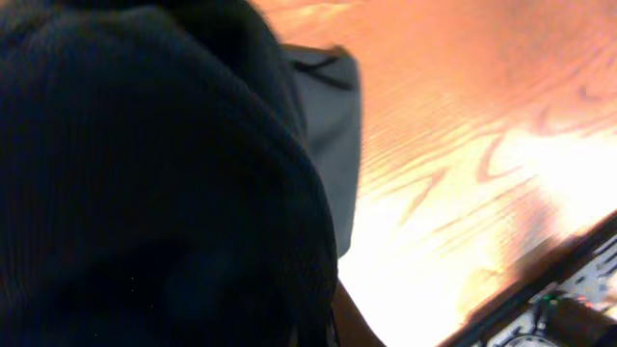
- Tell me: point (507, 276) or point (343, 16), which is nearer the camera?
- point (343, 16)
- is point (509, 290) closer than 680 millimetres to the camera
- yes
- What is the depth separation between point (378, 91) and point (445, 196), the farther of the two?
- 46 millimetres
- whether point (600, 143) is farther from the viewer than point (360, 110)
- yes
